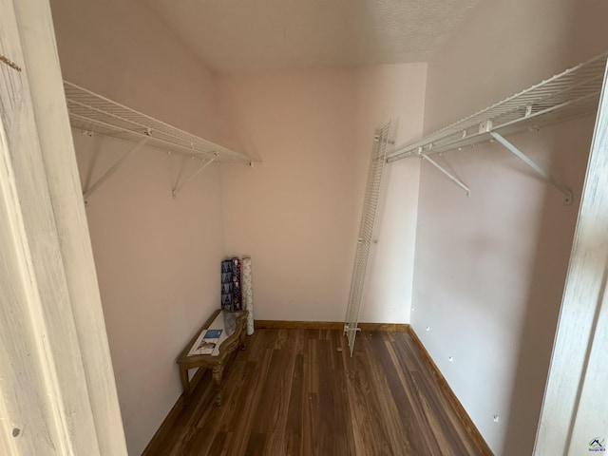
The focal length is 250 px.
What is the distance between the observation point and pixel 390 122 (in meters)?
2.43

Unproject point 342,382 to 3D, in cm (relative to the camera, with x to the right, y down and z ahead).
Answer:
(31, 125, 206)

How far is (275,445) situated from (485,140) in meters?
2.25

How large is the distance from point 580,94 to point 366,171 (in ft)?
5.46

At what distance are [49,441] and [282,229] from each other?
231cm

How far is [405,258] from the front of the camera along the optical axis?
2.64 meters

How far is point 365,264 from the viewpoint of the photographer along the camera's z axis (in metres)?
2.51

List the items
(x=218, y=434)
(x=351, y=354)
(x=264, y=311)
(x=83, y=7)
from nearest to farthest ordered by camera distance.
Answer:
(x=83, y=7), (x=218, y=434), (x=351, y=354), (x=264, y=311)

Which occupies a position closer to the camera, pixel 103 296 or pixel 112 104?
pixel 112 104

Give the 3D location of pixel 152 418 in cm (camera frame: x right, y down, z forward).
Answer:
(-92, 116, 155)

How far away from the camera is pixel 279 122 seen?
8.13ft

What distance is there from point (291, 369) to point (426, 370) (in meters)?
1.17

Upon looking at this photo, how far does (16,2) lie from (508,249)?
182 cm

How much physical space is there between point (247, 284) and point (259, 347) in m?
0.62

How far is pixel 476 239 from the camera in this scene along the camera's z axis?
161 centimetres

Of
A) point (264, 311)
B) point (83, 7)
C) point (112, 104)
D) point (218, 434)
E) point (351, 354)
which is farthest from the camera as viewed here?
point (264, 311)

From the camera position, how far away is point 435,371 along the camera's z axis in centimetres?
211

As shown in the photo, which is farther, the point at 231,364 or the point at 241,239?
the point at 241,239

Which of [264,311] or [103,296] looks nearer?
[103,296]

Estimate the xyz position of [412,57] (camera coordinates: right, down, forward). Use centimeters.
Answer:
(94, -148, 221)

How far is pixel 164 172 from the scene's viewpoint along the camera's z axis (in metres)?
1.67

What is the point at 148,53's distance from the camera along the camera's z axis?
151 cm

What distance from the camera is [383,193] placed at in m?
2.53
